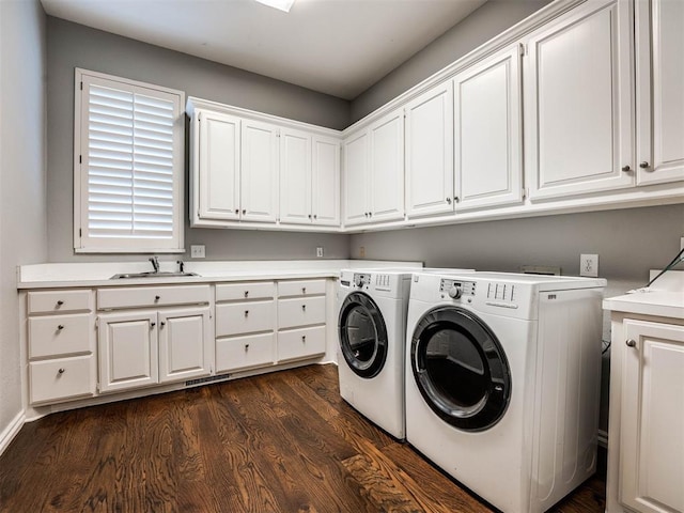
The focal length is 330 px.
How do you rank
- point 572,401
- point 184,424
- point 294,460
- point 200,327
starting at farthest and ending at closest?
point 200,327 → point 184,424 → point 294,460 → point 572,401

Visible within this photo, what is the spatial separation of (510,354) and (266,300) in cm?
196

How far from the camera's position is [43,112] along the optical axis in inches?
93.8

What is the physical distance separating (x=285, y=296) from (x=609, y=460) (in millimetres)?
2218

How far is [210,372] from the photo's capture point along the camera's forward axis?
2.54m

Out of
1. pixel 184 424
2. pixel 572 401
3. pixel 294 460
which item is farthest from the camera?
pixel 184 424

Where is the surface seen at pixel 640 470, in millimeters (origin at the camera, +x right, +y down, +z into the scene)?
(1050, 753, 1163)

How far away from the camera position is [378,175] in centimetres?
286

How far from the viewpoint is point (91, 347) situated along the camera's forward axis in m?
2.13

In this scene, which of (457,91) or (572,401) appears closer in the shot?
(572,401)

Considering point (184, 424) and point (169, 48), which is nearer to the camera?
point (184, 424)

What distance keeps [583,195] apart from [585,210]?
0.56 ft

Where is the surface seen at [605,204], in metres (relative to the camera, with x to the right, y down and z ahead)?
(1.19, -0.23, 1.50)

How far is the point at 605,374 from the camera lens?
5.68 ft

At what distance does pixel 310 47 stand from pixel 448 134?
60.0 inches

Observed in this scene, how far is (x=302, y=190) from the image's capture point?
10.4 ft

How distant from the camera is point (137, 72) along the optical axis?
2.73 metres

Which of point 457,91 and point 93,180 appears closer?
point 457,91

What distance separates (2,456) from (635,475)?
2804 millimetres

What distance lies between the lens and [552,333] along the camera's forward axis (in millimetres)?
1284

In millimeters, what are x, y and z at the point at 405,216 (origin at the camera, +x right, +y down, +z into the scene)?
(495, -312, 2578)

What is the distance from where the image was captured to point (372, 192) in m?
2.94

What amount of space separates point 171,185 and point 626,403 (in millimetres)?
3196
